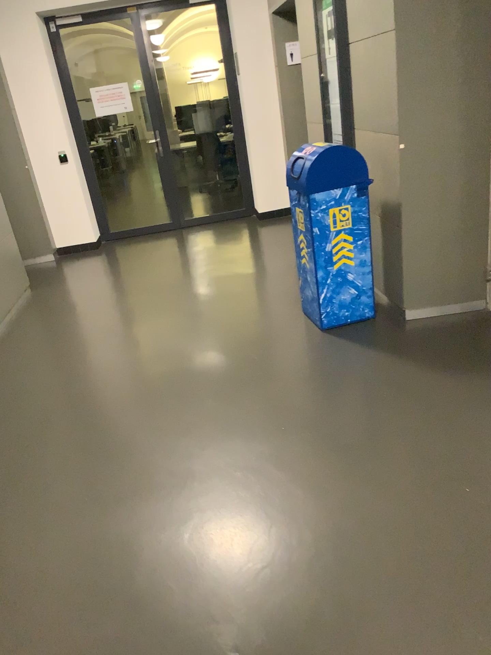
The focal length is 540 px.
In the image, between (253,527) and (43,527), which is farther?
(43,527)

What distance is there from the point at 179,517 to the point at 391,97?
2300 millimetres

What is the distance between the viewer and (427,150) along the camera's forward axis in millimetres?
2943

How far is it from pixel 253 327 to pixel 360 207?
39.9 inches

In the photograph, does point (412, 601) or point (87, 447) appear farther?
point (87, 447)

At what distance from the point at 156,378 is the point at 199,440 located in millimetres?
704

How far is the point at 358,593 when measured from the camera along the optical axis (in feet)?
5.33

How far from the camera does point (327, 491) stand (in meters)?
2.05

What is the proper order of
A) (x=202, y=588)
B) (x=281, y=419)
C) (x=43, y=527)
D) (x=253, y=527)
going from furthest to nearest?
1. (x=281, y=419)
2. (x=43, y=527)
3. (x=253, y=527)
4. (x=202, y=588)

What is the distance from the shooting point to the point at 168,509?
2.08 m

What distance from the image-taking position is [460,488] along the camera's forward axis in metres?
1.96

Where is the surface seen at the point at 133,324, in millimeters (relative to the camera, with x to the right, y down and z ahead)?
(-800, 33, 3891)

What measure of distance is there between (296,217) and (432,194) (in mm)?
792

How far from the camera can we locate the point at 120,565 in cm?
186

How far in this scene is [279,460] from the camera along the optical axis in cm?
227

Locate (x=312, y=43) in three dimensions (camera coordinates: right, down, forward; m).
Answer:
(0.53, -2.16, 4.22)

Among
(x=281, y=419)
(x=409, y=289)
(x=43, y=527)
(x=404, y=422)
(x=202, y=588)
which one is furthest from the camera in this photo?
(x=409, y=289)

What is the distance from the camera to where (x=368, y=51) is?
300 cm

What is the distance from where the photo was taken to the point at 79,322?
13.5 feet

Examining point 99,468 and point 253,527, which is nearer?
point 253,527

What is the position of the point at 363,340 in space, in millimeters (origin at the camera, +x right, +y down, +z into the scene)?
(700, 118, 3189)

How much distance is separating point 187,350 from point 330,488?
5.03 feet

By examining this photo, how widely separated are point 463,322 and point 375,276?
0.68 metres
